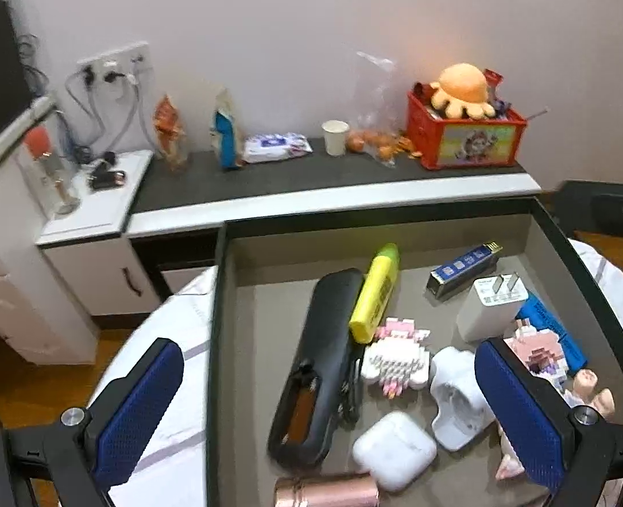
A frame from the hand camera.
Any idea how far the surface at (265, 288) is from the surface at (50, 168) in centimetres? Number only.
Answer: 83.5
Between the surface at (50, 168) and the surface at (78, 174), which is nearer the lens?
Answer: surface at (50, 168)
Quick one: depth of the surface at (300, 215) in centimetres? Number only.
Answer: 27.3
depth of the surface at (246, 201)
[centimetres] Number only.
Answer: 88.8
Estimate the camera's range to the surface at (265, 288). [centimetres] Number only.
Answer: 29.3
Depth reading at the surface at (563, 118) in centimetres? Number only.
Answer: 111.0
